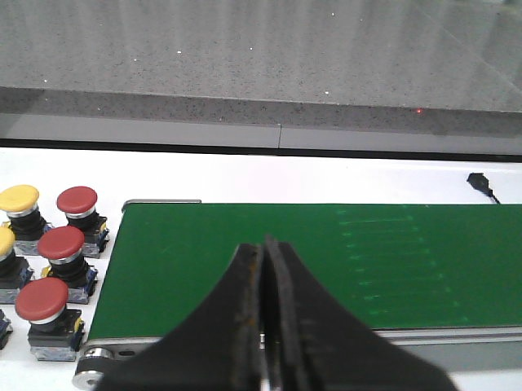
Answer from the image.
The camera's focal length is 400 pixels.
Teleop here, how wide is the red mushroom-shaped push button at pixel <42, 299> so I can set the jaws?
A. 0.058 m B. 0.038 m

B.

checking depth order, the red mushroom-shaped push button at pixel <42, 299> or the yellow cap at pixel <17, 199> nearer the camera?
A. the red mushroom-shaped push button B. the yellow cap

A.

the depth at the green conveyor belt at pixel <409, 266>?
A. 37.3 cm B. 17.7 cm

A.

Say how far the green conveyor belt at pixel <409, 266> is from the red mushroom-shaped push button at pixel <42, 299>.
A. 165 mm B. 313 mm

B.

